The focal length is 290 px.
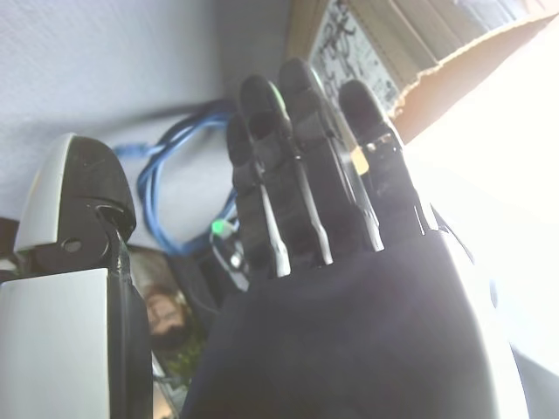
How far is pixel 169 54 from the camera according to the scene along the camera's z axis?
0.22 metres

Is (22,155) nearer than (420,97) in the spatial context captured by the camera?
Yes

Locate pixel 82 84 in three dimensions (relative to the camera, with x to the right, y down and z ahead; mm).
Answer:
(-157, -100, 205)

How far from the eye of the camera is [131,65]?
21.2 cm

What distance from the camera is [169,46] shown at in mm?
215

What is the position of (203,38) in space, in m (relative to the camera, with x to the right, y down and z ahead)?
(-0.075, -0.144, 0.225)

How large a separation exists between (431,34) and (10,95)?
0.894 ft

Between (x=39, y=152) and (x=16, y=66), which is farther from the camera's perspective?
(x=39, y=152)

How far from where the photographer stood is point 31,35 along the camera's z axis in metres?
0.16

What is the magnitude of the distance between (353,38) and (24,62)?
0.687 ft

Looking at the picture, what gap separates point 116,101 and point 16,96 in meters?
0.07

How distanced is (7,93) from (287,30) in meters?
0.22

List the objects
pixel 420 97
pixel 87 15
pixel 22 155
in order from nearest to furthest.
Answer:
pixel 87 15 → pixel 22 155 → pixel 420 97

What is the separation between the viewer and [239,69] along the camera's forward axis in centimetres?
28.0

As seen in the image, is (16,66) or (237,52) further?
(237,52)

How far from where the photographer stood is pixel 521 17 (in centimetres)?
18.6

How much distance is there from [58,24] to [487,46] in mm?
358

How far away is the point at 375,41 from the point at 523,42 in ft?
0.58

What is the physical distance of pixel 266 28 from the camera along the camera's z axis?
0.25 meters

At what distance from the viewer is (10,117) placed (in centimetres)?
19.9

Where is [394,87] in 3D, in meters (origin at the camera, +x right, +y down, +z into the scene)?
(0.062, -0.088, 0.187)

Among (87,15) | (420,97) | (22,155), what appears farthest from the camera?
(420,97)

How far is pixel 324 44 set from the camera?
22.5cm
